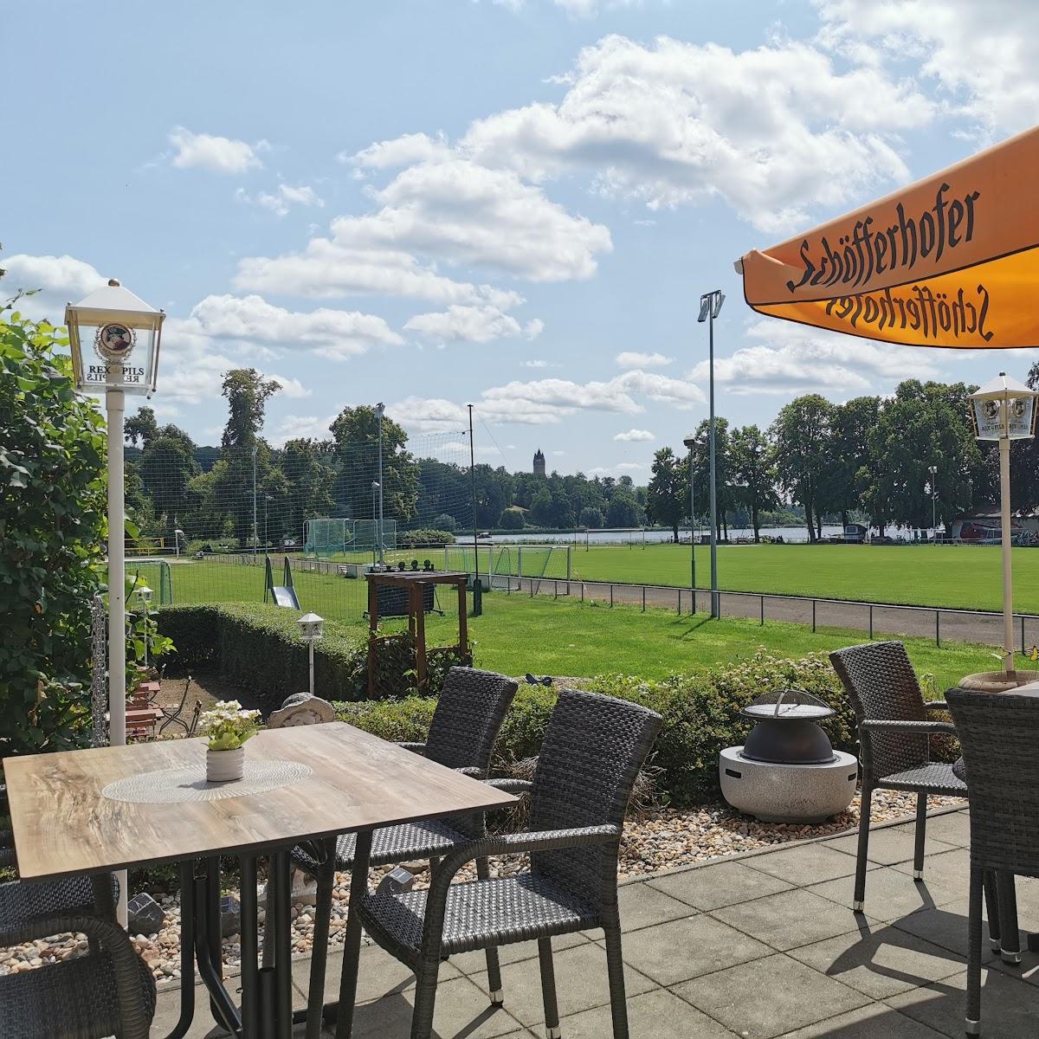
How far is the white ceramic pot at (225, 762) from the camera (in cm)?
276.2
